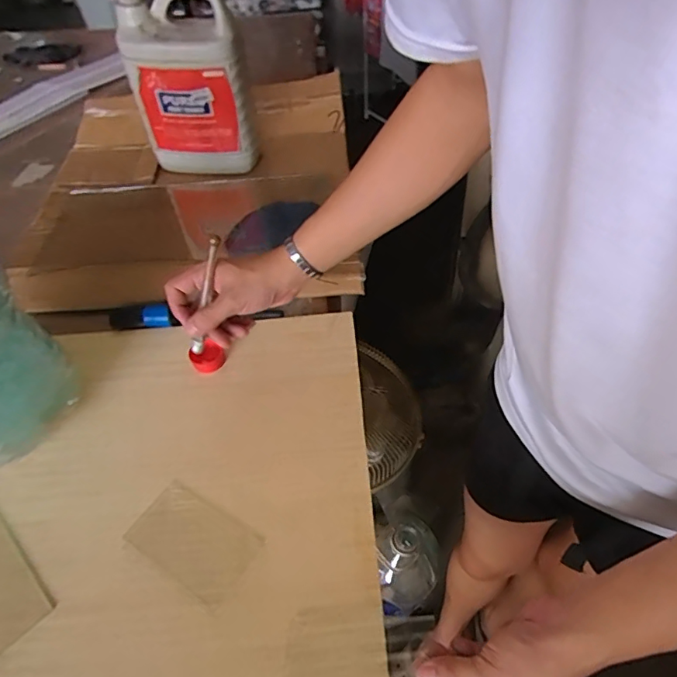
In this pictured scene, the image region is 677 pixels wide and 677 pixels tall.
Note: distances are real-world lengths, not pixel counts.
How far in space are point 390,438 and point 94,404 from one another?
1.808ft

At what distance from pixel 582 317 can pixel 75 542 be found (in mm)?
483

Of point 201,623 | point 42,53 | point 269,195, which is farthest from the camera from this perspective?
point 42,53

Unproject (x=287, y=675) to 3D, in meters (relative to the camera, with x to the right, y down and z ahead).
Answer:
(-0.041, 0.274, 0.395)

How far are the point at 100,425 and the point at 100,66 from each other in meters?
1.031

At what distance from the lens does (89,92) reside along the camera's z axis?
3.875ft

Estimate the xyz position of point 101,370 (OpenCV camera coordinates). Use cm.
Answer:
(-28.6, 4.0, 62.0)

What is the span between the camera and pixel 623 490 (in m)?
0.400

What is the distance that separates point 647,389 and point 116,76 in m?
1.318

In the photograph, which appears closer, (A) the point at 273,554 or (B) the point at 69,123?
(A) the point at 273,554

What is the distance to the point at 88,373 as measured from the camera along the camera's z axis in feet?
2.009

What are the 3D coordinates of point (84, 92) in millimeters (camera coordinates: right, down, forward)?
(-561, -543, 1175)

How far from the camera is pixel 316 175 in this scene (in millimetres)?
890

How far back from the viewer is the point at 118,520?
1.621 feet

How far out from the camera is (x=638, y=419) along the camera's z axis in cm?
29.6

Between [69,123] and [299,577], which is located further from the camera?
[69,123]

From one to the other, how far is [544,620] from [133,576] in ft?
1.160

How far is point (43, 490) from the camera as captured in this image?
516mm

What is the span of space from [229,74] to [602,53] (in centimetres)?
68.8

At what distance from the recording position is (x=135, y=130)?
992 mm

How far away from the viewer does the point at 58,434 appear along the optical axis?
1.818 feet

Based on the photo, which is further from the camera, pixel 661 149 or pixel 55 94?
pixel 55 94

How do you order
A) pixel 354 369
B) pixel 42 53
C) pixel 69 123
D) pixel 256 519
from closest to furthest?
pixel 256 519, pixel 354 369, pixel 69 123, pixel 42 53
